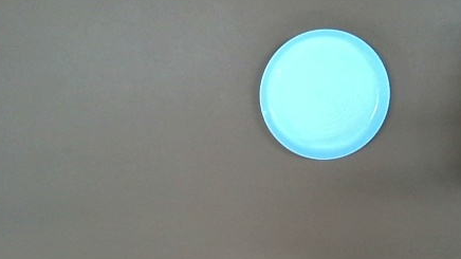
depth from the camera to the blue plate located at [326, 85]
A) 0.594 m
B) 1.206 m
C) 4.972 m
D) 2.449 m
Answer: A) 0.594 m
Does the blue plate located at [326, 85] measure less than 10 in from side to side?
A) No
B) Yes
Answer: B) Yes
